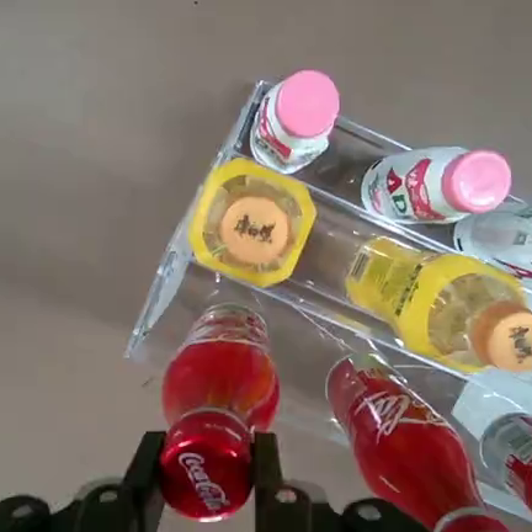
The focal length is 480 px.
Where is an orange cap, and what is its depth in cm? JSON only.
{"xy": [510, 338], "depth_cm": 21.2}
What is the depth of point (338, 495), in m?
0.563
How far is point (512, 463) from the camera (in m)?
0.312
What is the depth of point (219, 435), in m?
0.132
